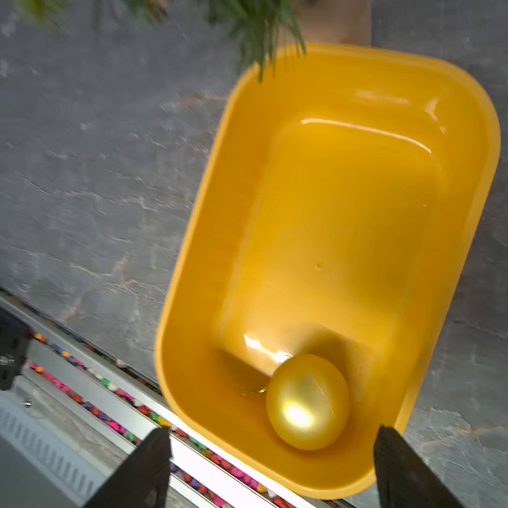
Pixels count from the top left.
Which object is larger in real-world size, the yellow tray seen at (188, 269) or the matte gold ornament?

the yellow tray

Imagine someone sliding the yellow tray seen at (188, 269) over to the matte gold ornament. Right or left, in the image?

right

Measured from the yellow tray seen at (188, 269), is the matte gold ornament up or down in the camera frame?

down

